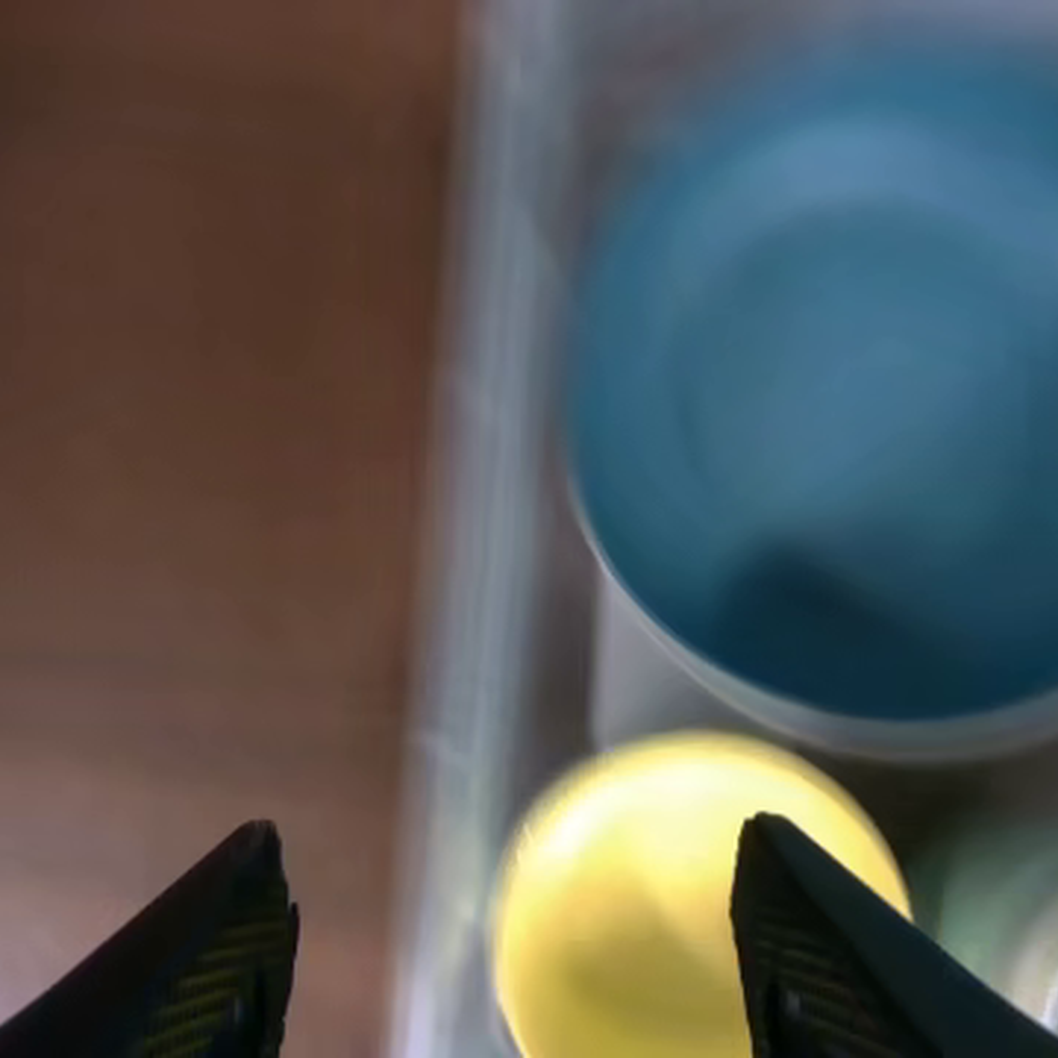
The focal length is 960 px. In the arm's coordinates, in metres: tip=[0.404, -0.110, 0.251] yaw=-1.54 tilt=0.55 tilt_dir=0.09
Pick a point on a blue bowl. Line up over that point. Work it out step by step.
Blue bowl: pixel (921, 380)
Going straight down, the gripper lands at: (543, 686)
Error right in the picture ≈ 0.130 m
Error up in the picture ≈ 0.108 m
Picture right, in the arm's axes = (cos(yaw), sin(yaw)) = (cos(-1.54), sin(-1.54)) = (0.031, -1.000)
Picture up, in the arm's axes = (-sin(yaw), cos(yaw)) = (1.000, 0.031)
Move = error right · picture right + error up · picture up = 0.130 · (0.031, -1.000) + 0.108 · (1.000, 0.031) = (0.112, -0.127) m
New position = tip + move = (0.404, -0.110) + (0.112, -0.127) = (0.516, -0.237) m
Distance to move = √(0.112² + (-0.127)²) = 0.169 m
Lined up already (within 0.02 m)? 0.169 ≥ 0.02, so no
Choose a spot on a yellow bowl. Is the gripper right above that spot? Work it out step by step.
Yellow bowl: pixel (615, 941)
Going straight down, the gripper lands at: (543, 686)
Error right in the picture ≈ 0.025 m
Error up in the picture ≈ -0.076 m
Picture right, in the arm's axes = (cos(yaw), sin(yaw)) = (cos(-1.54), sin(-1.54)) = (0.031, -1.000)
Picture up, in the arm's axes = (-sin(yaw), cos(yaw)) = (1.000, 0.031)
Move = error right · picture right + error up · picture up = 0.025 · (0.031, -1.000) + (-0.076) · (1.000, 0.031) = (-0.075, -0.027) m
New position = tip + move = (0.404, -0.110) + (-0.075, -0.027) = (0.329, -0.137) m
Distance to move = √((-0.075)² + (-0.027)²) = 0.080 m
Lined up (within 0.02 m)? 0.080 ≥ 0.02, so no
